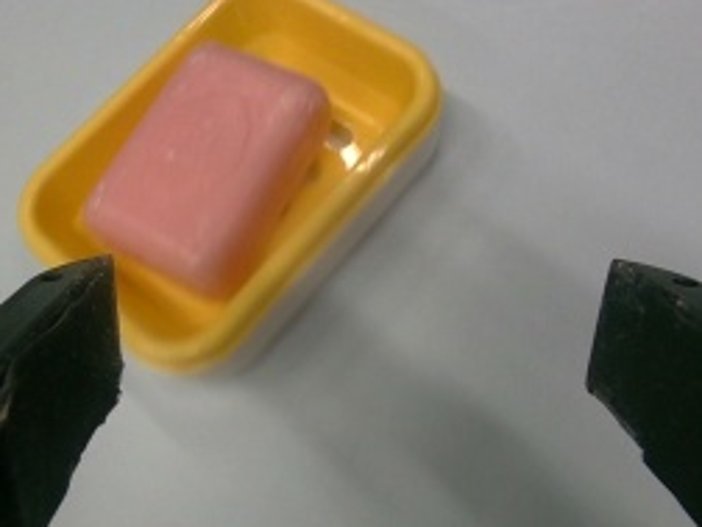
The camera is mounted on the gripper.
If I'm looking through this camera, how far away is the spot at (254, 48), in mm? That's 225 mm.
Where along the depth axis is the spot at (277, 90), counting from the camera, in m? It's about 0.187 m away.
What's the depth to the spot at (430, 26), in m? 0.242 m from the camera.
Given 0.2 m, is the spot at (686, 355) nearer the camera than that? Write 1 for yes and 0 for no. 1
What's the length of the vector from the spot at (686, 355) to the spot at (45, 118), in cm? Just about 24.8 cm.
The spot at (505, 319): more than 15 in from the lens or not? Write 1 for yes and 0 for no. 0
